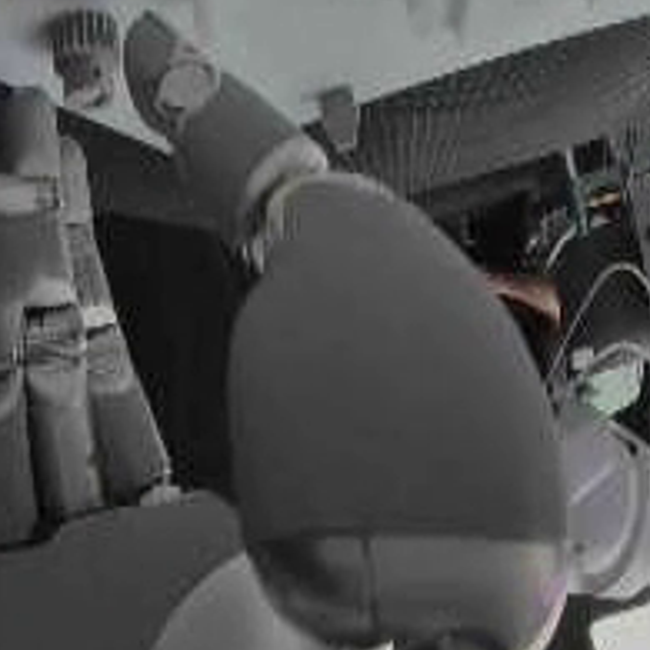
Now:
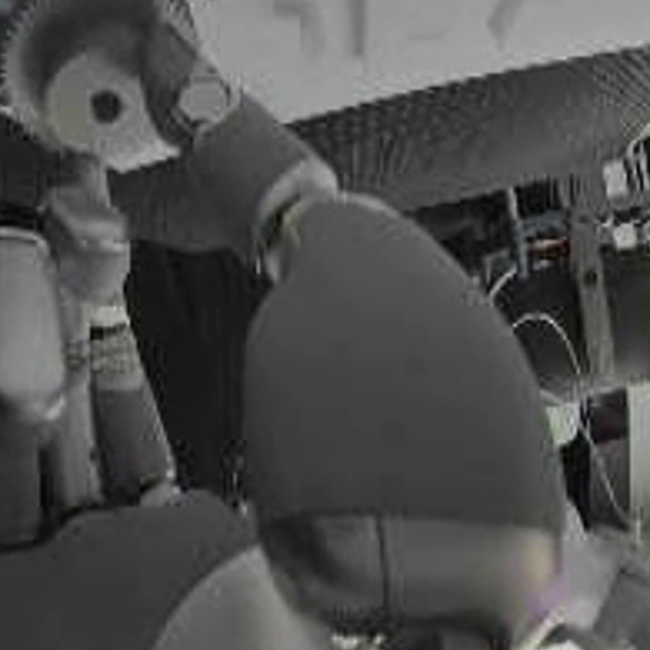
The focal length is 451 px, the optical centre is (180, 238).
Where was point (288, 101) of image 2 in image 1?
[379, 76]
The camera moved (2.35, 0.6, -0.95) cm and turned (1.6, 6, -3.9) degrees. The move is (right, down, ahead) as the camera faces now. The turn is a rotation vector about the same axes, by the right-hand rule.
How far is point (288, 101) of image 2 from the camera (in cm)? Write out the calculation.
In image 1: (379, 76)
Lens distortion: too large to triangulate
Estimated depth ≈ 23.5 cm
